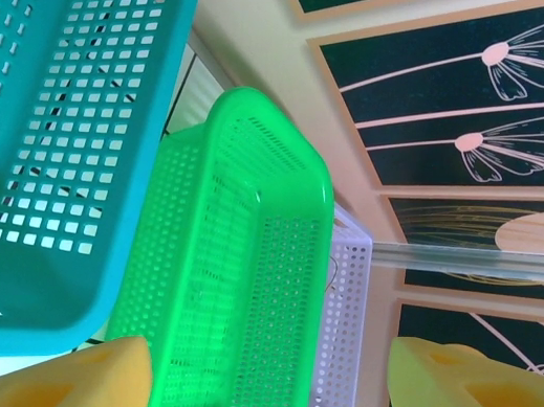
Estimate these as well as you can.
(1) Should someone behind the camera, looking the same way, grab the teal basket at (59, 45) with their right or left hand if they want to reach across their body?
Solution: right
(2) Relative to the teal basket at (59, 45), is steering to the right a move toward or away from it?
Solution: away from
